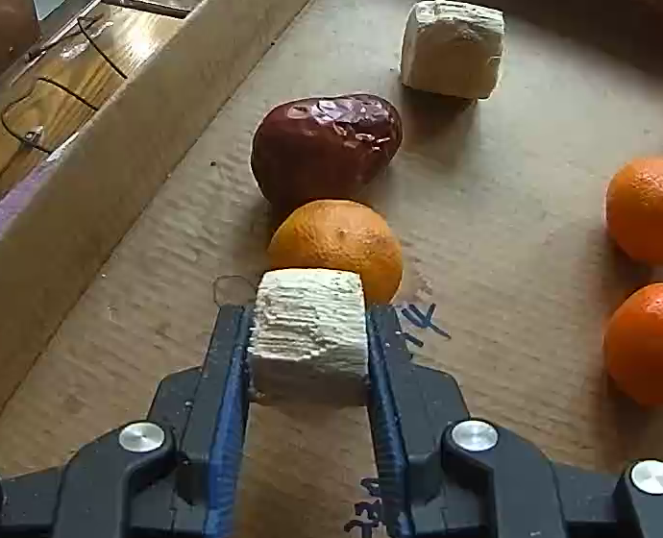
### Quick one: depth of the spot at pixel (615, 13)?
A) 9.5 in
B) 5.1 in
A) 9.5 in

### Give the depth of the spot at pixel (512, 26) relative to the camera.
A) 1.4 in
B) 4.9 in
C) 9.2 in
D) 2.6 in
C) 9.2 in

### The spot at pixel (474, 125) is how far from the camera?
A) 7.9 in
B) 13.1 in
A) 7.9 in

### Can you tell how far the spot at pixel (211, 231) is from the camera?
A) 14.1 in
B) 6.8 in
B) 6.8 in

### How much distance separates the camera from the spot at pixel (516, 213)?
A) 12.5 in
B) 7.2 in
B) 7.2 in

